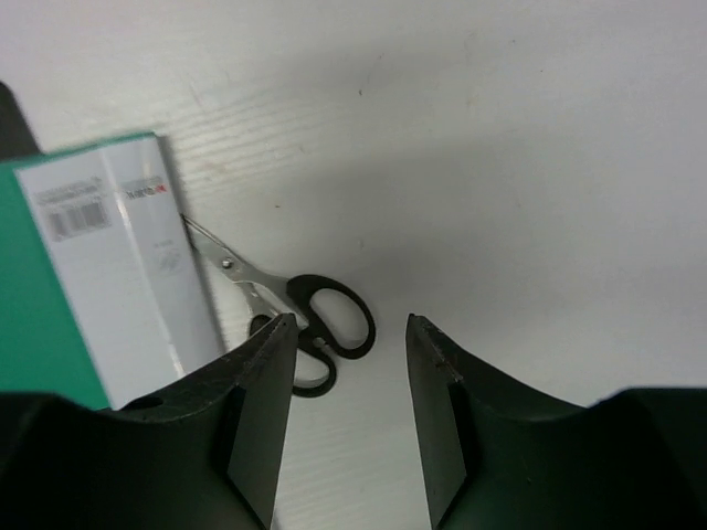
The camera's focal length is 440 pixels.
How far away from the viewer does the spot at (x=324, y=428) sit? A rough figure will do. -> Approx. 22 cm.
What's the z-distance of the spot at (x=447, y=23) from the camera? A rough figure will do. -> Approx. 19 cm.
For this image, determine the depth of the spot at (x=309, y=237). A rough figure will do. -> Approx. 20 cm.
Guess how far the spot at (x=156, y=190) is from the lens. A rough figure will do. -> Approx. 18 cm.
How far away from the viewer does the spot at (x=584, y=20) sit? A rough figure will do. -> Approx. 20 cm.
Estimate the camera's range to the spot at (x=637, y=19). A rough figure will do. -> Approx. 20 cm.
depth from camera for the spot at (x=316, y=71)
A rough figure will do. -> Approx. 18 cm.
